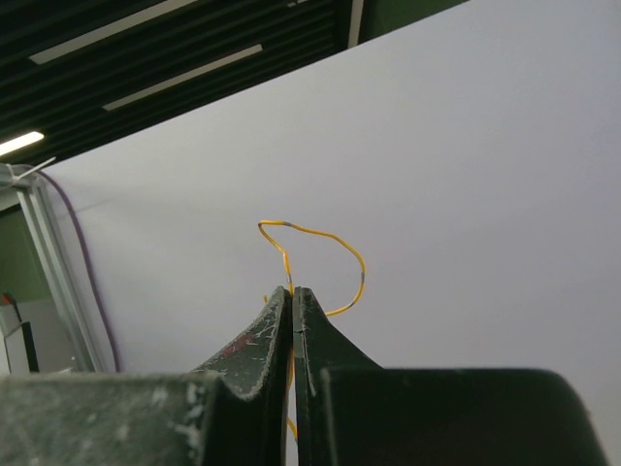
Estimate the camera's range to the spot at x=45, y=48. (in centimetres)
199.5 cm.
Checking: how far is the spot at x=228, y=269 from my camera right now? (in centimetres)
68.8 cm.
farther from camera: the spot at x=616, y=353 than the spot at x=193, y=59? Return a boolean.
False
